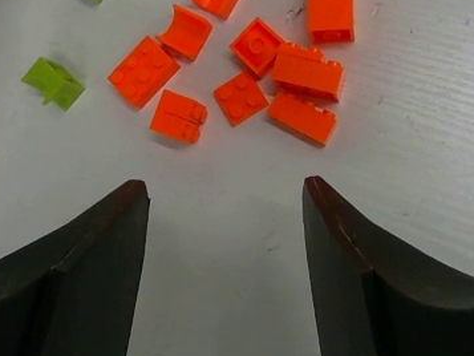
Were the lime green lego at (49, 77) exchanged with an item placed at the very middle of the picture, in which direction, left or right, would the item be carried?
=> left
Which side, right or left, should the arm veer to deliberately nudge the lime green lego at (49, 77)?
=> left
